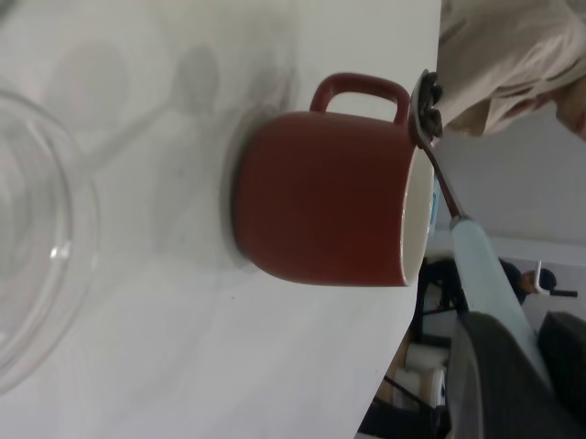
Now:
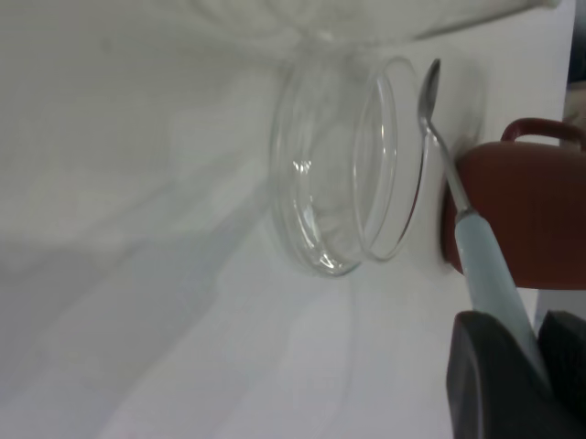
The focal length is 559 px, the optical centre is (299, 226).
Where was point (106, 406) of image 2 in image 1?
out of view
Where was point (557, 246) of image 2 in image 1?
[351, 249]
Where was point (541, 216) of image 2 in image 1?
[332, 215]
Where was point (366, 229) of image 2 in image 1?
[55, 292]
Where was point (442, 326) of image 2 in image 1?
[260, 326]
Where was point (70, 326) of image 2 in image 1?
out of view
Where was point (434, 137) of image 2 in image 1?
[193, 126]
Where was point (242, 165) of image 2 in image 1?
out of view
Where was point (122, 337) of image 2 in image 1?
out of view
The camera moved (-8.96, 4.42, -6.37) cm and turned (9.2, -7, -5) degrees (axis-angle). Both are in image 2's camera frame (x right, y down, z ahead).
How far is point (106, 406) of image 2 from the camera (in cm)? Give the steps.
In image 1: out of view, so can't triangulate
Estimated depth: about 13.5 cm
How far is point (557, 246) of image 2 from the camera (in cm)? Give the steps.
In image 1: (351, 249)
Lens distortion: small
Without the rotation = (351, 249) rotated by (-9.2, 7, 5) degrees = (417, 349)
Disparity in x = 417 - 557 = -140 px
Pixels from centre = 417 - 299 = 118 px
Depth = (focal length * move right - pixels from centre * move ahead) / disparity = (559 * (-8.96) - 118 * (-6.37)) / (-140) = (-5008.64 - (-751.66)) / (-140) = -4256.98 / (-140) = 30.4 cm
